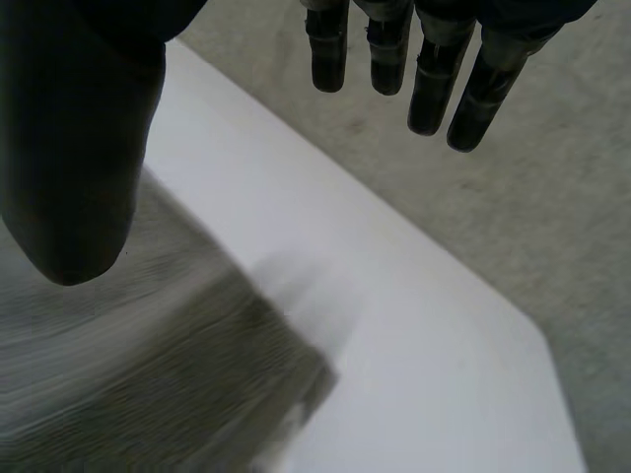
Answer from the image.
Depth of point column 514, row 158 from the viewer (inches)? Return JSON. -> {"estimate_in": 22.5}
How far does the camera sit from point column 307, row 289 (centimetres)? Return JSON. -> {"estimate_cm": 33.9}
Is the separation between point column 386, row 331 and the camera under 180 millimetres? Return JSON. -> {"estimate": false}
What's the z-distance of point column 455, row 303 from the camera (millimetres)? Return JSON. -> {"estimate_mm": 501}
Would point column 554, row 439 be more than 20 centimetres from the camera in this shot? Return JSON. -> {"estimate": true}
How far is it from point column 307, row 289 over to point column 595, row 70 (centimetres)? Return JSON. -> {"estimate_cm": 48.9}
